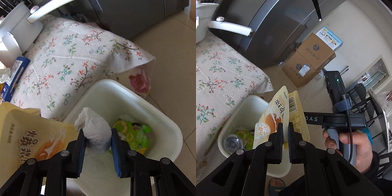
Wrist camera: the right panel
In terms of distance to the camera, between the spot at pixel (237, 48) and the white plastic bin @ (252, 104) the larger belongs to the spot at pixel (237, 48).
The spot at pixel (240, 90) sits 21.6 cm from the camera.
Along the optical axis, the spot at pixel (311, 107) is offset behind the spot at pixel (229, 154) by 97.5 cm.
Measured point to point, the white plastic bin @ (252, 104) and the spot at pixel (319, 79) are 211.8 cm apart.
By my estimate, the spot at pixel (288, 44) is 83.4 cm from the camera.
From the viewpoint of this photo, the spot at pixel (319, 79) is 221.5 cm away.
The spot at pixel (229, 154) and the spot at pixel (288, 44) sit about 97.6 cm from each other.
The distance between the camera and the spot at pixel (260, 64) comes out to 73.4 cm.
